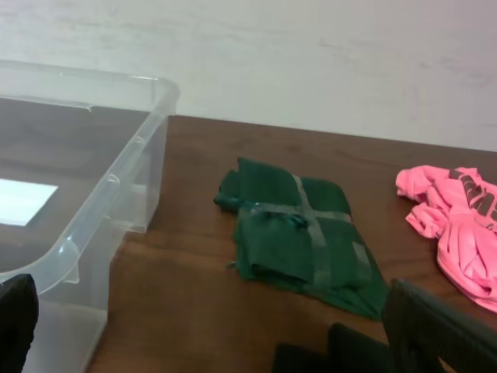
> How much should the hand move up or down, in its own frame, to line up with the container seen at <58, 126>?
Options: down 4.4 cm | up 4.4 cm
down 4.4 cm
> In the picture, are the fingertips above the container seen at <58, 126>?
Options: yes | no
no
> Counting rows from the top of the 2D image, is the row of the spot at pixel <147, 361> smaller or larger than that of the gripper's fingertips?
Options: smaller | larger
larger
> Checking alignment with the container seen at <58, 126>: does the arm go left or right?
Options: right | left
left
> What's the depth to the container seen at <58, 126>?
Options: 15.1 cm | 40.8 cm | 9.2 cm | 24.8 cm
40.8 cm
